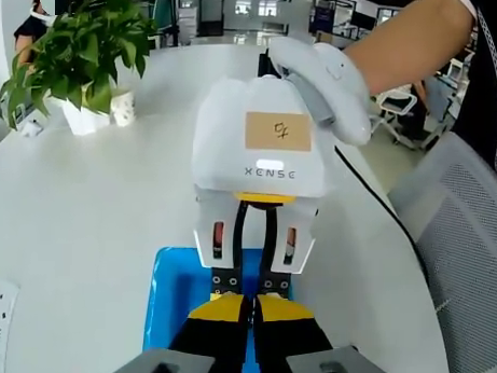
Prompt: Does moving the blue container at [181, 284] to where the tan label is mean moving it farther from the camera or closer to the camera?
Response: closer

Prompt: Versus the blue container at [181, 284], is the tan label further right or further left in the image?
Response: right

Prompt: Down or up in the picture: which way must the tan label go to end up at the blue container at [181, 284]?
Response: down

